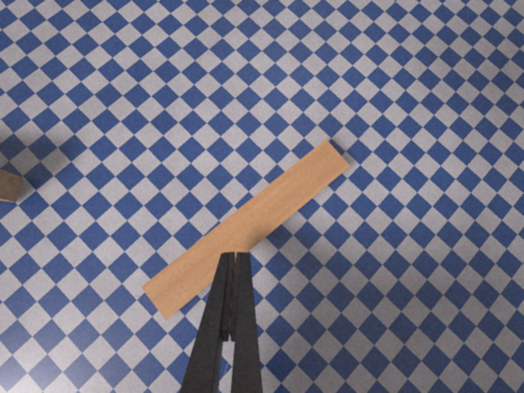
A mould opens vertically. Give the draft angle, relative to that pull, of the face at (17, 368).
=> 90°
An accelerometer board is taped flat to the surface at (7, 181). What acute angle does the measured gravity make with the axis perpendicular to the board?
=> 90°
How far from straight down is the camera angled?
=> 12°
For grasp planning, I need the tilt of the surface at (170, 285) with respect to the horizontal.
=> 0°
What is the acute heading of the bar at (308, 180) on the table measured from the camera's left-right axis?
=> 40°
